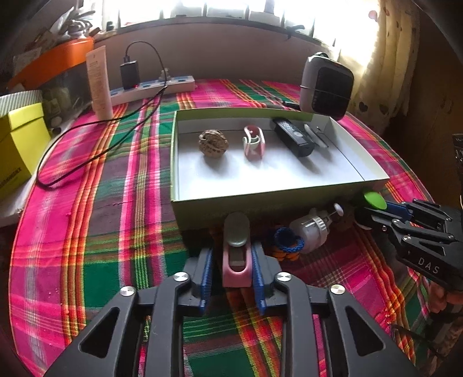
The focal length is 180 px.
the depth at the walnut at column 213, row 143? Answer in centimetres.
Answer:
17.6 centimetres
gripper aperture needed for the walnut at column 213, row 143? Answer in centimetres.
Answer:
2.9 centimetres
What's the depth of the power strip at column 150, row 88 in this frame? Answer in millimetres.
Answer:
314 millimetres
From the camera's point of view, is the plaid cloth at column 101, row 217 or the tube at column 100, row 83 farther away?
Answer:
The tube
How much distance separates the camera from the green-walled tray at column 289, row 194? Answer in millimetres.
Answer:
125 millimetres
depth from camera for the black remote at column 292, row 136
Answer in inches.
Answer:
7.9 inches
